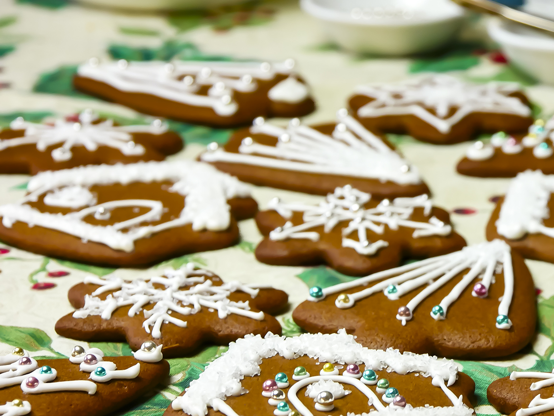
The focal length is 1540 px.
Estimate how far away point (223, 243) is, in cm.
59.4
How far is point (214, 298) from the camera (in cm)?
54.8
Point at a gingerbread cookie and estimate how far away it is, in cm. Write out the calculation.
Location: (324, 404)
Opposite edges: (166, 409), (470, 404)
Apparent size = sqrt((470 - 166)**2 + (409 - 404)**2) = 304 px
Physical size ~ 9.8 cm
Distance from the camera = focal length * physical size / apparent size = 1540 * 9.8 / 304 = 49.6 cm
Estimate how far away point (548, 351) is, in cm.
54.2
